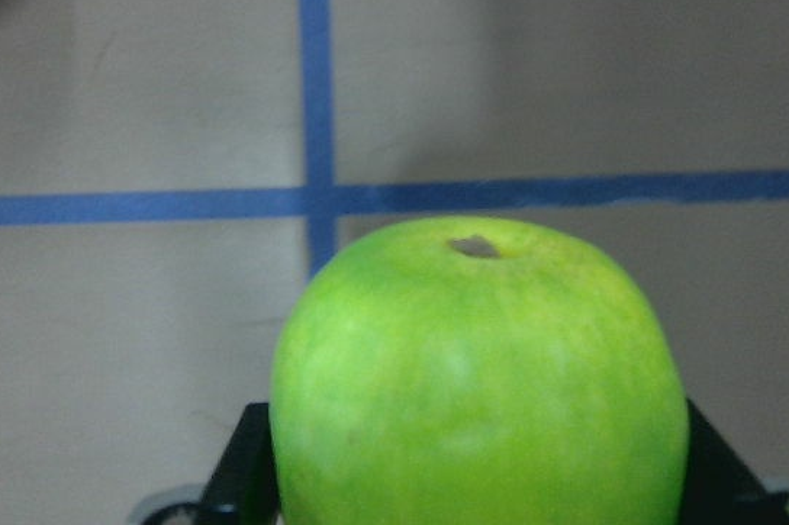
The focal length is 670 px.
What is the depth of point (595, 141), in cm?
22.0
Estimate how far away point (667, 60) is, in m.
0.216
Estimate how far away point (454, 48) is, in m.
0.216
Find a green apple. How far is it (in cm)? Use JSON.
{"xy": [473, 371], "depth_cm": 12.5}
